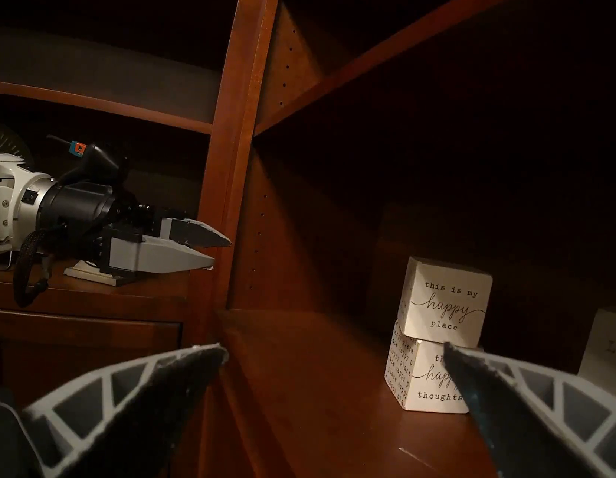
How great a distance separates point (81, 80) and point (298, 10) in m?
0.496

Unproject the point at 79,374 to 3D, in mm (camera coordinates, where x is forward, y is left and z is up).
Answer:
(566, 383, -222)

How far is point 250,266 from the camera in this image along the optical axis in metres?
0.625

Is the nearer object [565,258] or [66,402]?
[66,402]

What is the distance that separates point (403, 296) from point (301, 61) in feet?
1.516

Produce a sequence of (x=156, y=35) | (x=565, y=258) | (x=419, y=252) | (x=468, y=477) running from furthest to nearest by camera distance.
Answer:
(x=156, y=35), (x=419, y=252), (x=565, y=258), (x=468, y=477)

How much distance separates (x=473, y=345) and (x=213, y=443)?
39.5cm

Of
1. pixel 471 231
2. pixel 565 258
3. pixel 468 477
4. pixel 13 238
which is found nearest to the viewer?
pixel 468 477

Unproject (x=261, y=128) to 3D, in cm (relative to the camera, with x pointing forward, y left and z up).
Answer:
(53.8, 6.9, 16.5)

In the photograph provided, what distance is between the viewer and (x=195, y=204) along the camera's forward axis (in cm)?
82.9

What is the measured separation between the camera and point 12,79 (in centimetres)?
68.9

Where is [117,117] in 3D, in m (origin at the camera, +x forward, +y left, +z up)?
(0.597, 0.322, 0.205)

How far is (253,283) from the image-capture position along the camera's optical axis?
2.073ft

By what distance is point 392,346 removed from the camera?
1.321ft

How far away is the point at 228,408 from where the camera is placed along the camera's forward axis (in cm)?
39.3

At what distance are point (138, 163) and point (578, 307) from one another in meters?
0.820

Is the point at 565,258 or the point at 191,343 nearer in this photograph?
the point at 565,258

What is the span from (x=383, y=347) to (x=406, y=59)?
430 millimetres

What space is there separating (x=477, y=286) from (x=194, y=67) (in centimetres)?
79.1

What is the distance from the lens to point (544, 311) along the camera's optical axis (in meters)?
0.377

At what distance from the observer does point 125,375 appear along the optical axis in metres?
0.083

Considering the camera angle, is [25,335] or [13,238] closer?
[13,238]

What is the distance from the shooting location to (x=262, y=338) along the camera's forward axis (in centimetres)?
50.0
